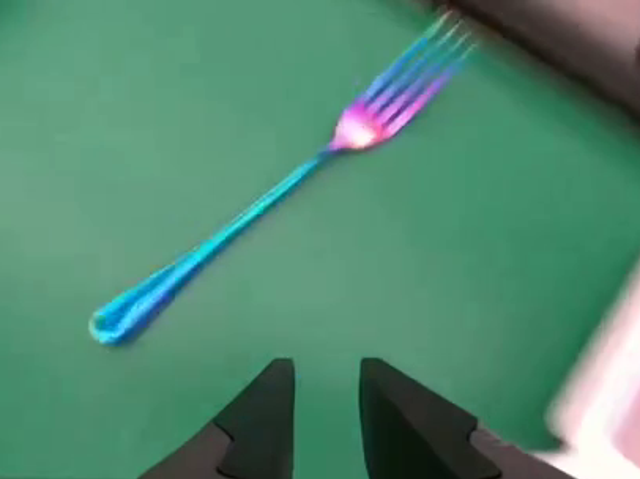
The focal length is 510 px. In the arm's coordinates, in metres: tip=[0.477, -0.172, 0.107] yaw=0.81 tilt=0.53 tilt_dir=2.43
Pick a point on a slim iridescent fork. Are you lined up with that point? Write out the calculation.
Slim iridescent fork: pixel (361, 128)
Going straight down, the gripper lands at: (312, 371)
Gap right in the image ≈ 0.022 m
Gap up in the image ≈ 0.104 m
Image right, in the arm's axes = (cos(yaw), sin(yaw)) = (cos(0.81), sin(0.81)) = (0.689, 0.724)
Image up, in the arm's axes = (-sin(yaw), cos(yaw)) = (-0.724, 0.689)
Move = gap right · image right + gap up · image up = 0.022 · (0.689, 0.724) + 0.104 · (-0.724, 0.689) = (-0.060, 0.088) m
New position = tip + move = (0.477, -0.172) + (-0.060, 0.088) = (0.417, -0.084) m
Length of the move = √((-0.060)² + 0.088²) = 0.107 m
Lined up (within 0.02 m)? 0.107 ≥ 0.02, so no
